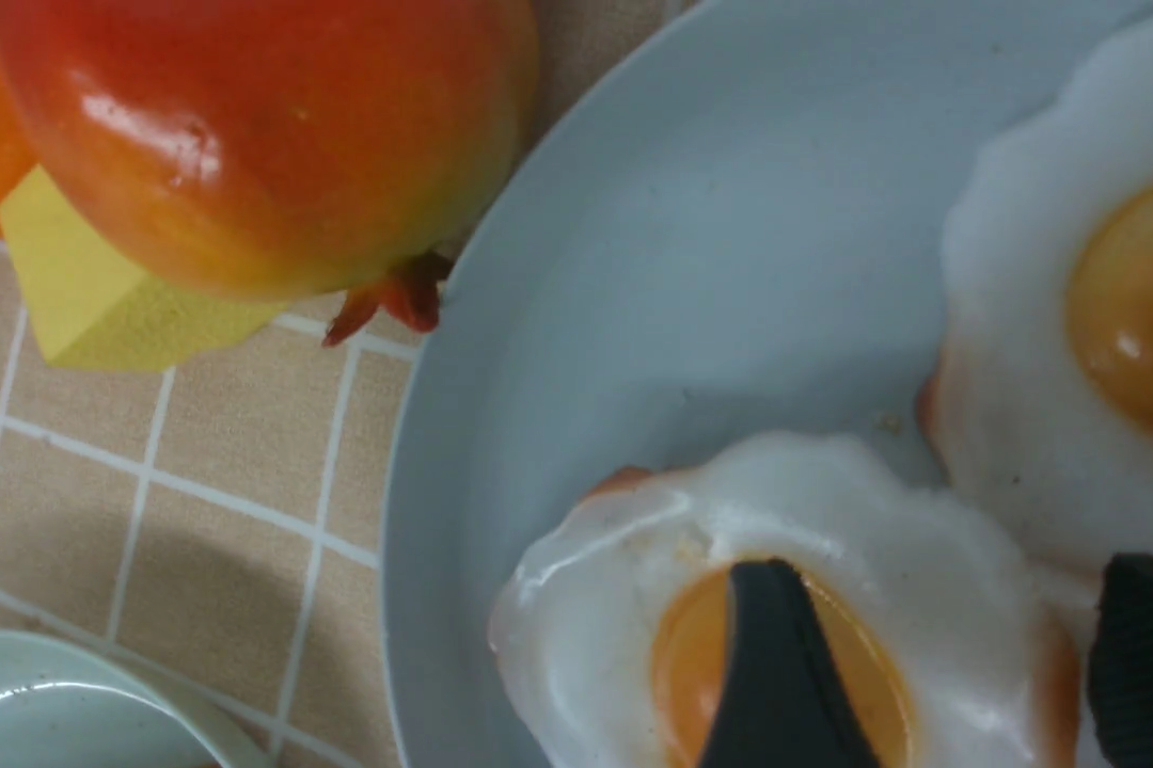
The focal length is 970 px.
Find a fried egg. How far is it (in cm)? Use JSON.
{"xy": [1072, 403], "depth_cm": 13.4}
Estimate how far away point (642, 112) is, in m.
0.15
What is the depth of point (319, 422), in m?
0.19
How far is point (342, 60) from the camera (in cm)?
13.1
